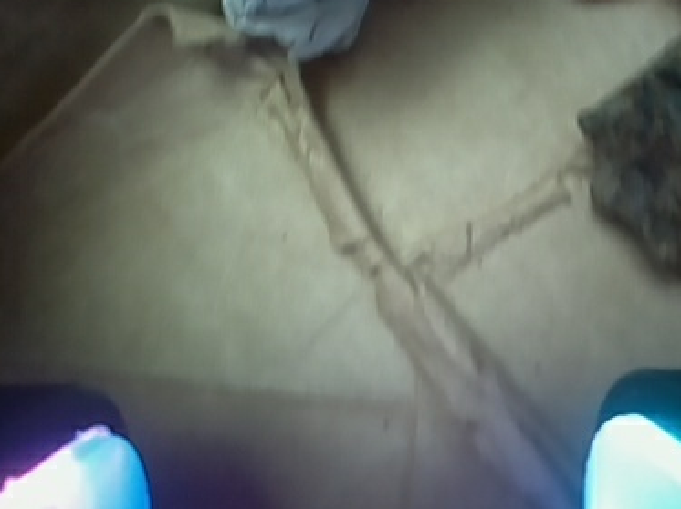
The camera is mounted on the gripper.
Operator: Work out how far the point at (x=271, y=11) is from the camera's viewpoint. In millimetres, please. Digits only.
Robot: 83
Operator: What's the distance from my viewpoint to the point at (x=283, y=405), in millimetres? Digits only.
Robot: 93
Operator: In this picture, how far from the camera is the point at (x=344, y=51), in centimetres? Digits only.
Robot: 10
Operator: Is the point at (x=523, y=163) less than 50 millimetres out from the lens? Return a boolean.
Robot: False
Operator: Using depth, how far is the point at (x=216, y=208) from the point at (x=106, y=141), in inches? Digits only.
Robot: 1
